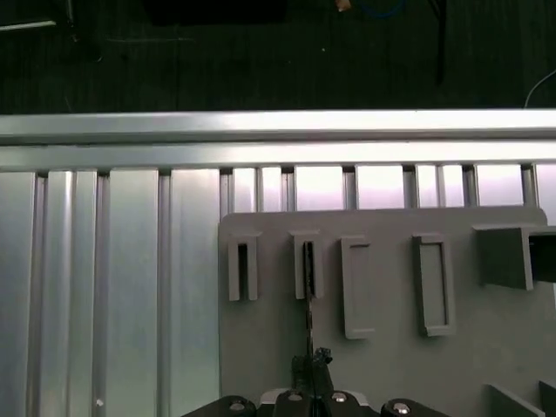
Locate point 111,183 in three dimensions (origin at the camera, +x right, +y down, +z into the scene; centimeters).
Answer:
(-10.4, -1.6, 21.5)

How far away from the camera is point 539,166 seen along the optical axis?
227 millimetres

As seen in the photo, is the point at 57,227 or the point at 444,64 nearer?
the point at 57,227

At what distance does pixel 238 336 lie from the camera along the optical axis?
8.13 inches

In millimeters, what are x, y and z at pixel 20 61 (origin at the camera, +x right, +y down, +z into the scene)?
(-765, -436, 1018)

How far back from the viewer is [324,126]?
8.69 inches

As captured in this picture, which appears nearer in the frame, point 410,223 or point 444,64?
point 410,223

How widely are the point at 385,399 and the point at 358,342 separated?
0.038m

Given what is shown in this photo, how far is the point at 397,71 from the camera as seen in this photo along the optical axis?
103.7 centimetres

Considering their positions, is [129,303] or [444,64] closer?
[129,303]

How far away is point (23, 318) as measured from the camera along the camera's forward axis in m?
0.206

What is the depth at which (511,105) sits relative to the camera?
1.055 meters

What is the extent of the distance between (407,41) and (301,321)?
1.086 meters

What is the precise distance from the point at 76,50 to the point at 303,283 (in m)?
1.146

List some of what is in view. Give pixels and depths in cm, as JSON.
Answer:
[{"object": "grey tray", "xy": [261, 349], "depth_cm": 20.6}]

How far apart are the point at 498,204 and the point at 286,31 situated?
972 millimetres

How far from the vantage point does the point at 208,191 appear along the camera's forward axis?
217 mm

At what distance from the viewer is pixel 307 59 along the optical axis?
3.367 feet
